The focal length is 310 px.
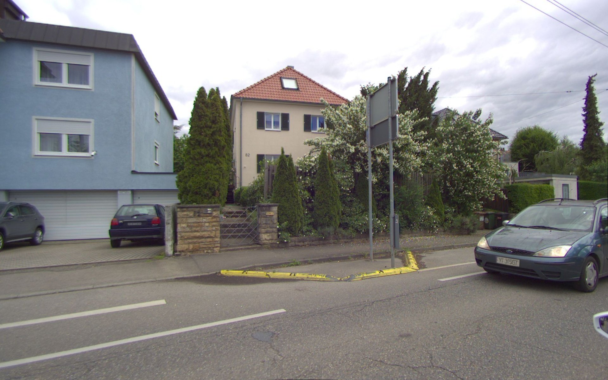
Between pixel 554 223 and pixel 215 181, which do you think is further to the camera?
pixel 215 181

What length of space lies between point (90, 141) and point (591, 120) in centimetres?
3774

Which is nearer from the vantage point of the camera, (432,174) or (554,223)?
(554,223)

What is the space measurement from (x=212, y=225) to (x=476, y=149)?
11860 millimetres

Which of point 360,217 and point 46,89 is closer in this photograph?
point 360,217

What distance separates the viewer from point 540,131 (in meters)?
39.5

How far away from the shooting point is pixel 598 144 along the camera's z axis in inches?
1087

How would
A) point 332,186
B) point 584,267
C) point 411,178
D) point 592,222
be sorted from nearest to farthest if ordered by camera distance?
point 584,267 → point 592,222 → point 332,186 → point 411,178

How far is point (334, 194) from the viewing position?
10479 mm

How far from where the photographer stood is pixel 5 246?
8.08 metres

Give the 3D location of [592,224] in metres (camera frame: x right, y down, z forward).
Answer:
(5.18, 0.55, 5.66)

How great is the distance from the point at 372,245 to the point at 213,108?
6034 millimetres

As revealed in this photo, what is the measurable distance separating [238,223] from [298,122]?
14980 millimetres

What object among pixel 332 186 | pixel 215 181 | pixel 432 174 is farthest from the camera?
pixel 432 174

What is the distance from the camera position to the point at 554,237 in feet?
17.5

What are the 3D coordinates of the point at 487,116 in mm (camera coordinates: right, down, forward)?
(7580, -3038, 13053)

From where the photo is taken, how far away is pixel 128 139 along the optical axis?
1367 cm

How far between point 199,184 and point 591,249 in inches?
339

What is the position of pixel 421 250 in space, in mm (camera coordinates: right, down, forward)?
(3112, 1517, 8457)

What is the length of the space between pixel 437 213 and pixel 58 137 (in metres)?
16.4

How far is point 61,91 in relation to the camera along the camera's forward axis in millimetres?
13028

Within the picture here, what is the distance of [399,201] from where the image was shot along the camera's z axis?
1192 cm

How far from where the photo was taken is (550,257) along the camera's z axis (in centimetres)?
530
